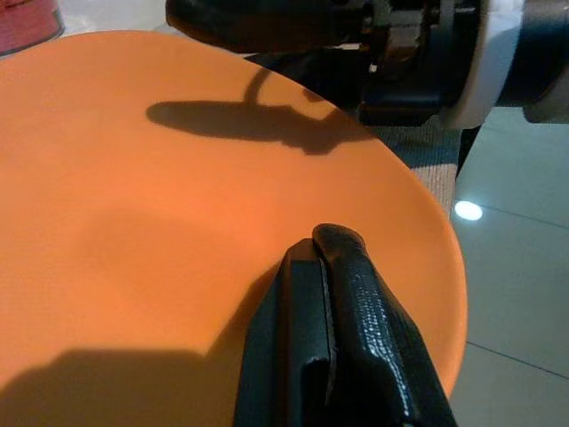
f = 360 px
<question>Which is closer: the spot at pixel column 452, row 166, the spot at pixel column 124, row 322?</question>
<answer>The spot at pixel column 124, row 322</answer>
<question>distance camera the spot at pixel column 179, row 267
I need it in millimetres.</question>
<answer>107 mm</answer>
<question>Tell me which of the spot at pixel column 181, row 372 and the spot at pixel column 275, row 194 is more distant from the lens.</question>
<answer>The spot at pixel column 275, row 194</answer>
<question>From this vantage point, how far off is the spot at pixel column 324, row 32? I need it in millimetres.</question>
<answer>107 mm</answer>
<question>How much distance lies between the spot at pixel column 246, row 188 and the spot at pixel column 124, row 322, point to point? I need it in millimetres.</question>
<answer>57 mm</answer>
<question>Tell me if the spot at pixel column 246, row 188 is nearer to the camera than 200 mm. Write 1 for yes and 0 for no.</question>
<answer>1</answer>
